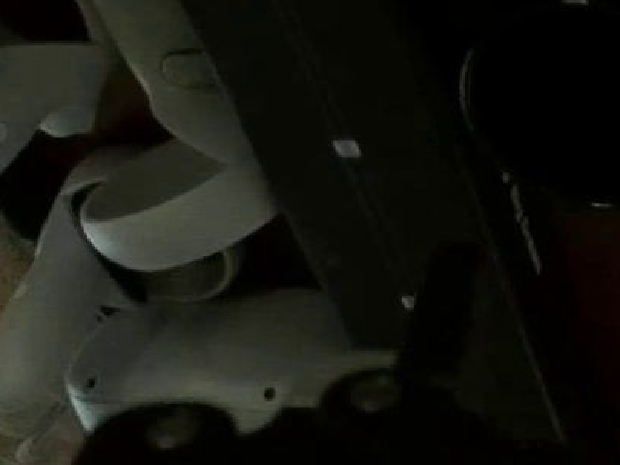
camera range to the long black box at (318, 65) - 398mm
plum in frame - NO
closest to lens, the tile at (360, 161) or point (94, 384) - not in view
